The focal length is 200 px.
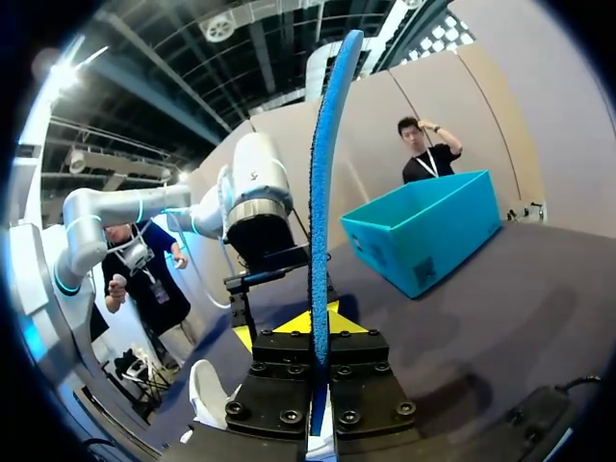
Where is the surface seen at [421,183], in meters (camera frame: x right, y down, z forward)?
(0.324, -0.174, 0.590)

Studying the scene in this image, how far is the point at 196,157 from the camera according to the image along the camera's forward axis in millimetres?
5048

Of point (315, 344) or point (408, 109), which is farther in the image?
point (408, 109)

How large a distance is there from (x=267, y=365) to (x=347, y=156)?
6.115 feet

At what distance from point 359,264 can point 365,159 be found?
1.393 meters

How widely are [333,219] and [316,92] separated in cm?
486.4

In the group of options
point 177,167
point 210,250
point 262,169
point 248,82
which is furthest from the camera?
point 177,167

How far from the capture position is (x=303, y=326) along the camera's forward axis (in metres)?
0.095

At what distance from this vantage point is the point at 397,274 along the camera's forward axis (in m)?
0.354

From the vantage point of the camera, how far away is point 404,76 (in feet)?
4.455

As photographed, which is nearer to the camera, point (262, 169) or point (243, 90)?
point (262, 169)

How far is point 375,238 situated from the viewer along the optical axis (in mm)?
384

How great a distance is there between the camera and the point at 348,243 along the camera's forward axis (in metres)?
0.853

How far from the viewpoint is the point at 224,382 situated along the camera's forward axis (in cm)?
30.4

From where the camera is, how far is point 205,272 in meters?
1.867

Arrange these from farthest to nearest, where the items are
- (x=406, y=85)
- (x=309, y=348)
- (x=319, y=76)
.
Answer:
(x=319, y=76) > (x=406, y=85) > (x=309, y=348)

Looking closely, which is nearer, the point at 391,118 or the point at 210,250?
the point at 391,118

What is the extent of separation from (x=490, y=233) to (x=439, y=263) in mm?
174

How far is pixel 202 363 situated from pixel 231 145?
1.825 metres

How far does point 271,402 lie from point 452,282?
36.0cm

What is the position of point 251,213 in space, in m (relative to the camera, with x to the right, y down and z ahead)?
(-0.069, -0.023, 0.189)

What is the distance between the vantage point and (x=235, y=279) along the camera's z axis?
9.33 inches

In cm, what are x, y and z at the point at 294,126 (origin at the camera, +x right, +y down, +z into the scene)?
(-24.1, -95.4, 156.3)
